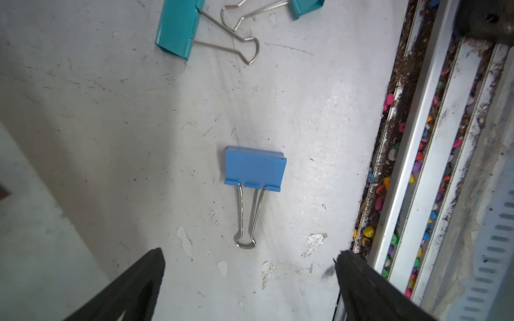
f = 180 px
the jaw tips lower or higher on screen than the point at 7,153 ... lower
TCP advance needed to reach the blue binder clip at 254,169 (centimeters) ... 7
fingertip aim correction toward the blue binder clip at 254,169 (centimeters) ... right 0, then up 1
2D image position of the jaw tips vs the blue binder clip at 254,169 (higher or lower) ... lower
